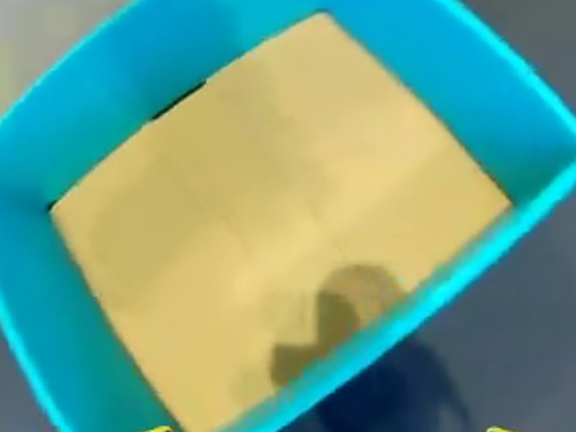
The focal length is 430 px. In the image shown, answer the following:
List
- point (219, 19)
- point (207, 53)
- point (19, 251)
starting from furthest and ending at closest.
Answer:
1. point (207, 53)
2. point (219, 19)
3. point (19, 251)

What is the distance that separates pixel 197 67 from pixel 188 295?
21.3cm

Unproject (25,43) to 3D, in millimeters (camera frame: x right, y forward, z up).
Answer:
(-292, 381, 199)

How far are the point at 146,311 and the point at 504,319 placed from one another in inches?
12.45

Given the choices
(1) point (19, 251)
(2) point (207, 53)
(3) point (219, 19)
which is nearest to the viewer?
(1) point (19, 251)

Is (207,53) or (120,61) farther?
(207,53)

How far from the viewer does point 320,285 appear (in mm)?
351

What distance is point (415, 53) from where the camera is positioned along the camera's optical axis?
0.331 meters

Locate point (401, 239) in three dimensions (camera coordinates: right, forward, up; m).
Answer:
(0.095, 0.352, -0.019)

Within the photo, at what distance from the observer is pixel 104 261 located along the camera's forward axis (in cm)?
37.9

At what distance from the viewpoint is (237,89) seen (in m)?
0.406

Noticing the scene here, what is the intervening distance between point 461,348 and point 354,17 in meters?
0.317

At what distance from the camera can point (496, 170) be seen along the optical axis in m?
0.340

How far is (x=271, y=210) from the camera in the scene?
1.219 ft

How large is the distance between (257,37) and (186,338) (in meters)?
0.294

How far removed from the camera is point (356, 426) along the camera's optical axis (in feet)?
1.052

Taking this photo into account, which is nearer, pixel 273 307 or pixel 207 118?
pixel 273 307

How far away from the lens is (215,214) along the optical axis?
37.7 centimetres

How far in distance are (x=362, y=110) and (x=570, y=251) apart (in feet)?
0.774

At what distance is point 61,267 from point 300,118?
0.258 metres

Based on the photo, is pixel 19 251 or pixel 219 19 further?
pixel 219 19

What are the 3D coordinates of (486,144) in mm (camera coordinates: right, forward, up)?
(163, 327, 64)

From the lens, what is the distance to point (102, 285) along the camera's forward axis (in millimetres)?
374
